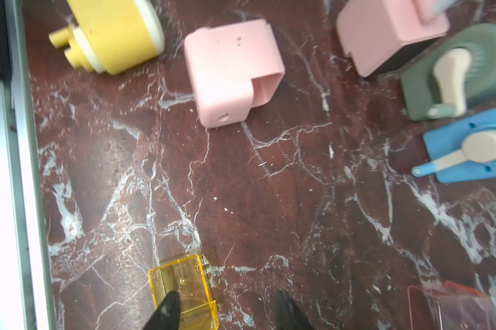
[request] Please find the distance between the pink pencil sharpener @ (234, 63) and the gripper's fingertips. (Unit: cm)
[reply] 16.2
